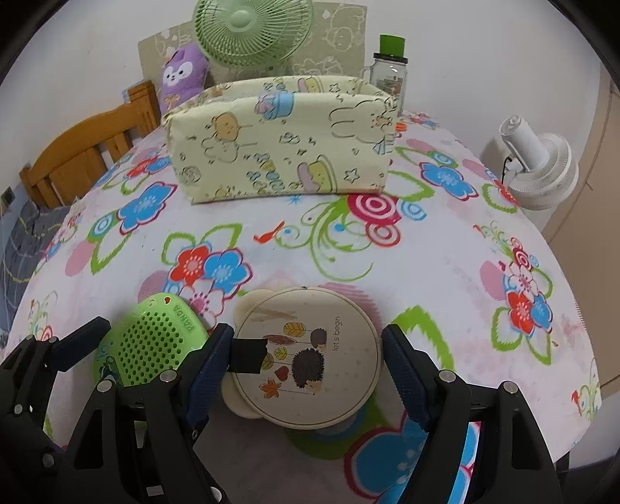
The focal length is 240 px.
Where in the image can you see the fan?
(252,27)

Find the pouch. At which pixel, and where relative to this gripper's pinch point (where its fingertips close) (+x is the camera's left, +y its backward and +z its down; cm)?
(282, 143), offset (2.1, -4.2, -13.3)

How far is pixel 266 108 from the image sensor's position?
0.15 meters

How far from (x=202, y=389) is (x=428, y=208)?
0.23 metres

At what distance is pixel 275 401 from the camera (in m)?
0.09

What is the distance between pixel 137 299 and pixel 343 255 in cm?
16.5

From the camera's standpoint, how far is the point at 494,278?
0.512 ft

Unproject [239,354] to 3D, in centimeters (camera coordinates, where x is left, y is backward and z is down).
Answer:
(3.3, -10.7, 4.3)

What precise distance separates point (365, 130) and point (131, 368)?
0.770 feet

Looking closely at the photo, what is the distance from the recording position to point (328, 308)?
12.1 cm

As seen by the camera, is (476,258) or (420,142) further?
(420,142)

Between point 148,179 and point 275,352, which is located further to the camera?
point 148,179

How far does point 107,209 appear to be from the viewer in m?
0.24

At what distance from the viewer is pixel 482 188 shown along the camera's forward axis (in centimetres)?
24.2

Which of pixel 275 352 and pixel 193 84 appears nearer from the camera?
pixel 275 352

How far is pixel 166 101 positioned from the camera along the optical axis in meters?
0.39

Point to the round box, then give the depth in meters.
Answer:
(305, 356), 0.107 meters

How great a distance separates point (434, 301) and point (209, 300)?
0.15 meters

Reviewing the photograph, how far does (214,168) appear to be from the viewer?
0.601 ft

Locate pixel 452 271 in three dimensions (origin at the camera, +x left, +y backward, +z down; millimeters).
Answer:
(-113, -162, 5)
